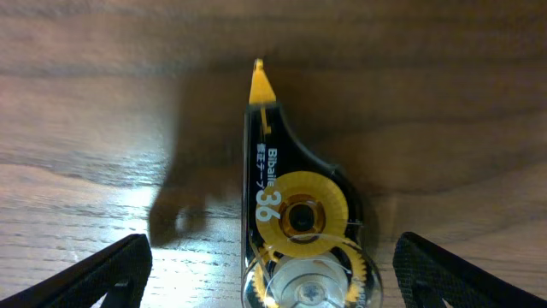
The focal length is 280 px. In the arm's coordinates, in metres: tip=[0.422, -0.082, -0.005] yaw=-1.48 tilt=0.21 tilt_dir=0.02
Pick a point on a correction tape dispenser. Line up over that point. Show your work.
Correction tape dispenser: pixel (294, 201)
Going straight down, the gripper lands at: (270, 254)
Gap right in the image: about 0.007 m
Gap up in the image: about 0.022 m
Image right, in the arm's axes = (cos(yaw), sin(yaw)) = (cos(-1.48), sin(-1.48)) = (0.091, -0.996)
Image up, in the arm's axes = (-sin(yaw), cos(yaw)) = (0.996, 0.091)
Move = gap right * image right + gap up * image up = 0.007 * (0.091, -0.996) + 0.022 * (0.996, 0.091) = (0.023, -0.005) m
Target = tip + move = (0.422, -0.082) + (0.023, -0.005) = (0.445, -0.087) m
Distance to move = sqrt(0.023^2 + (-0.005)^2) = 0.024 m
Lined up to begin with (within 0.02 m)? 0.024 >= 0.02, so no
